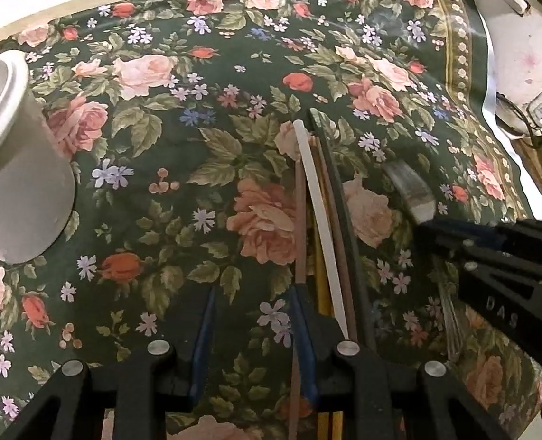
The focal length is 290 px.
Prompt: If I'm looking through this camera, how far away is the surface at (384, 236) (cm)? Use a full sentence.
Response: The depth of the surface at (384, 236) is 19.0 centimeters.

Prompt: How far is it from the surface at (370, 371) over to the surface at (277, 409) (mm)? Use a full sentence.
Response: Going straight from the surface at (370, 371) to the surface at (277, 409) covers 95 millimeters.

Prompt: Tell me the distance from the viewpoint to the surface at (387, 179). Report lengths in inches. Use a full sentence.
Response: The surface at (387, 179) is at a depth of 8.1 inches.

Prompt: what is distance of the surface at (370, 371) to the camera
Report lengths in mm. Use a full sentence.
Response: The estimated depth of the surface at (370, 371) from the camera is 68 millimeters.

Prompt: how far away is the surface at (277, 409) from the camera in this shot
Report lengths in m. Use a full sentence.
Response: The camera is separated from the surface at (277, 409) by 0.135 meters.

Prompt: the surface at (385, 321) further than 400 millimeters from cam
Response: no

